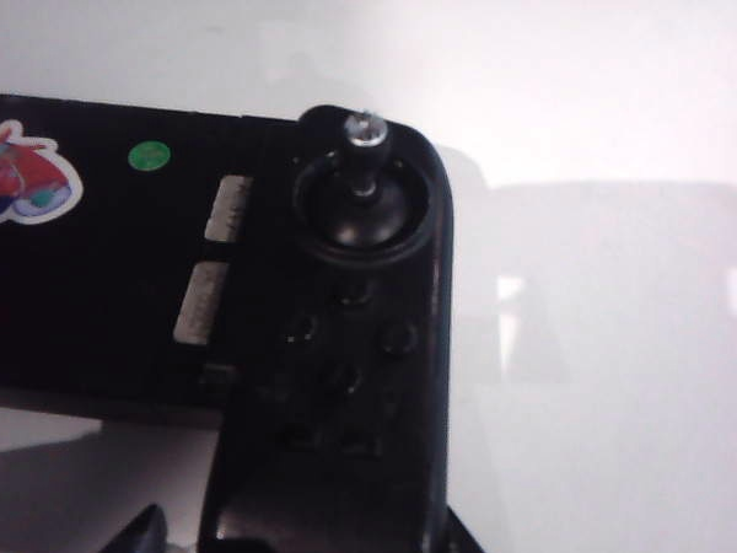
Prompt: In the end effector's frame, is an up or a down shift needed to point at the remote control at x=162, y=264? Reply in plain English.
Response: For pointing at the remote control at x=162, y=264, the required vertical shift in the gripper's own frame is up.

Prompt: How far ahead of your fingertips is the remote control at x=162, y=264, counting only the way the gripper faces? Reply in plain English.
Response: In the gripper's forward direction, the gap from the tips to the remote control at x=162, y=264 measures 1.7in.

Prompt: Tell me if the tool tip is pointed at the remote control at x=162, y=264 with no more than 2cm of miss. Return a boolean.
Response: False

